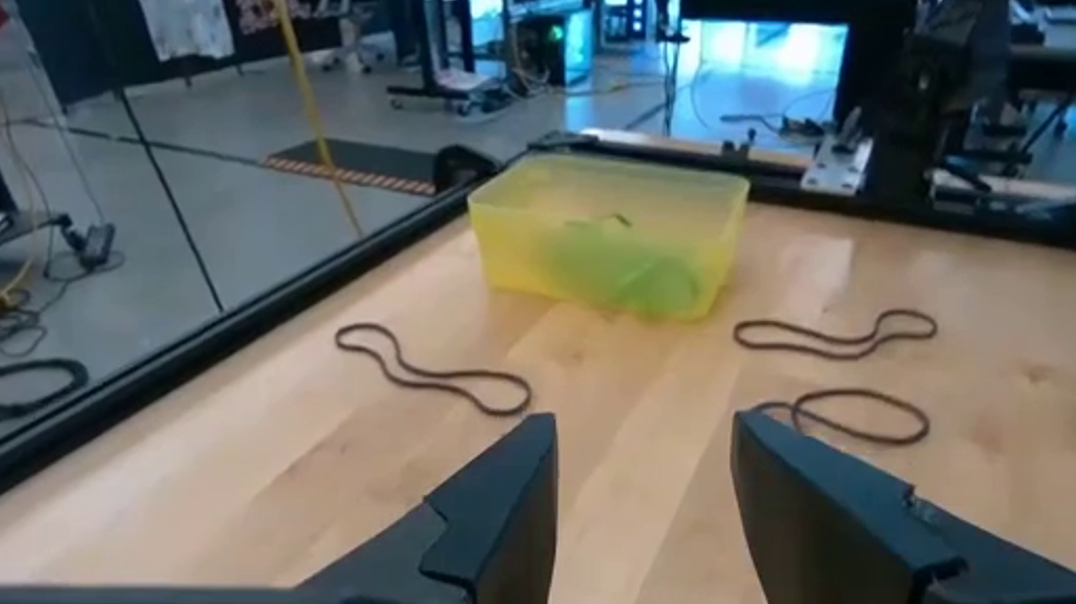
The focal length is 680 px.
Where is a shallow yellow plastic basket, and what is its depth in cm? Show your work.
Position in the image: (607, 233)
Opposite edges: (470, 219), (732, 251)
Size in pixels = √((732 − 470)² + (251 − 219)²) = 264 px
Actual size ≈ 18.2 cm
Distance from the camera = focal length × actual size ÷ size in pixels = 680 × 18.2 ÷ 264 = 46.9 cm
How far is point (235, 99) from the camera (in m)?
4.530
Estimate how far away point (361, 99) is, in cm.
449.9
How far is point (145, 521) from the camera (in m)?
0.313
